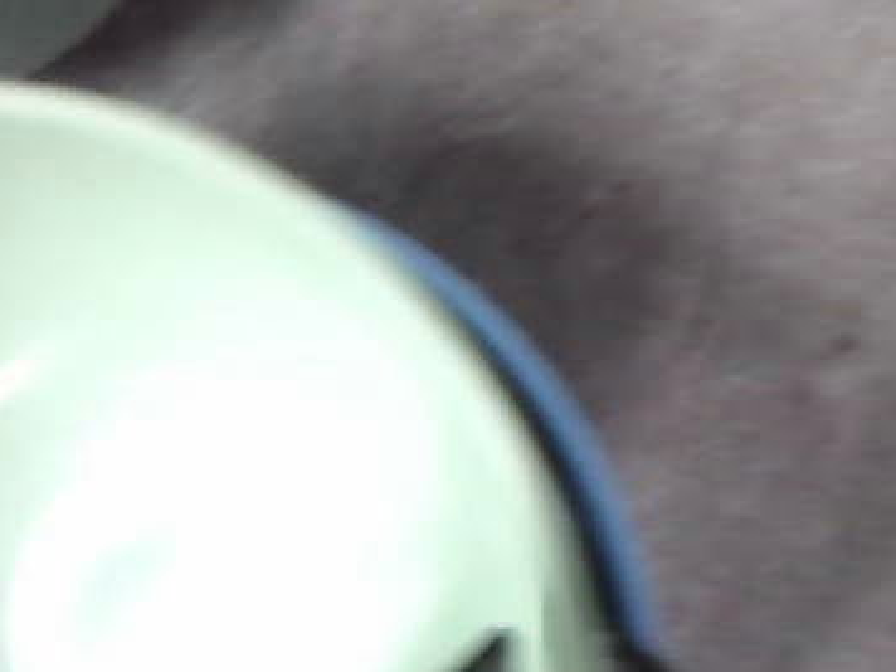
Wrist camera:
**The green bowl located at 112,539 is on the left or the right of the end effector?**
left

**Next target the blue bowl located at 592,519: what gripper-frame move gets the fingertips there? Use millimeters. Positive means left and up and forward.**
(-5, +9, +19)

**How far in the gripper's pointing direction does the green bowl located at 112,539 lie beyond the fingertips? Use millimeters.**
42

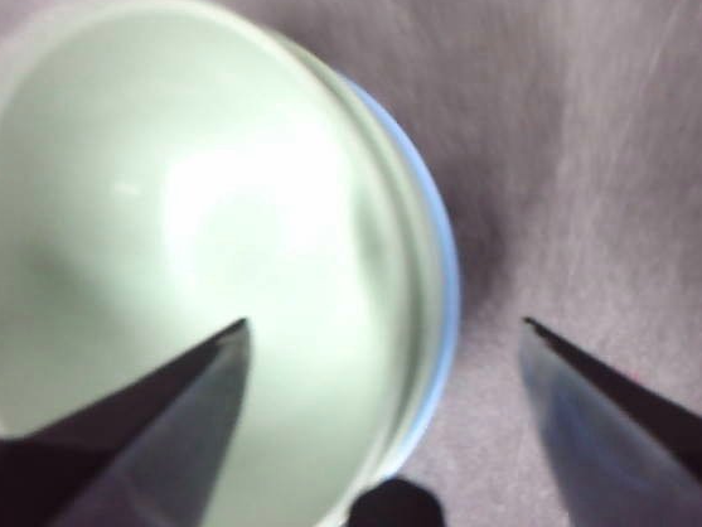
**The green bowl located at 175,250 is on the left or the right of the end effector?**
left

**How far in the gripper's pointing direction does the green bowl located at 175,250 lie beyond the fingertips? Use millimeters.**
80

